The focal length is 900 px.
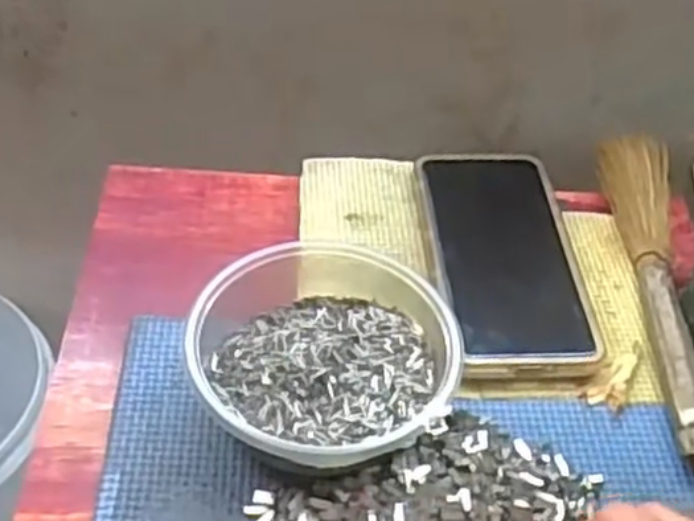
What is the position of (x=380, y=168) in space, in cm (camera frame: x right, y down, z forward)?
(2.0, -5.5, 53.8)

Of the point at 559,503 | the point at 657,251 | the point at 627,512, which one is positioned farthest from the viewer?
the point at 657,251

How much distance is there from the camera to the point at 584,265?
48.9cm

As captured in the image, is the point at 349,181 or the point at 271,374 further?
the point at 349,181

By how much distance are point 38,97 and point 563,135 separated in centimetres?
43.0

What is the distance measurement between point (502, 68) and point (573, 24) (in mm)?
61

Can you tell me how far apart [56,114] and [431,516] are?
538mm

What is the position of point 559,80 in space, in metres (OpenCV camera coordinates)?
(0.155, -0.132, 0.660)

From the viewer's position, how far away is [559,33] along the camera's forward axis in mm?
635

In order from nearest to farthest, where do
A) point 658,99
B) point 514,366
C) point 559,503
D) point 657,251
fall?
point 559,503 < point 514,366 < point 657,251 < point 658,99

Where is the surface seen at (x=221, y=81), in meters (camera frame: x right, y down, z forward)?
(-0.099, -0.141, 0.713)

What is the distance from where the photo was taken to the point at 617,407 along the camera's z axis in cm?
42.4

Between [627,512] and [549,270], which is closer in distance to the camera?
[627,512]

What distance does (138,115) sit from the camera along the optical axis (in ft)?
2.459

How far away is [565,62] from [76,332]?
1.299 feet

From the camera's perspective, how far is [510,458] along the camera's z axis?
0.389 meters

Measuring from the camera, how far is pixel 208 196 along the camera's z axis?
52.5 cm

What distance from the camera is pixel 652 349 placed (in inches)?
17.69

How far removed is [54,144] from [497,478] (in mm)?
553

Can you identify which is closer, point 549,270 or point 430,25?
point 549,270

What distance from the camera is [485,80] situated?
67.4 centimetres

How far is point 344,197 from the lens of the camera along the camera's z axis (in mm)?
519

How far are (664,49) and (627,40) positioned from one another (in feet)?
0.088
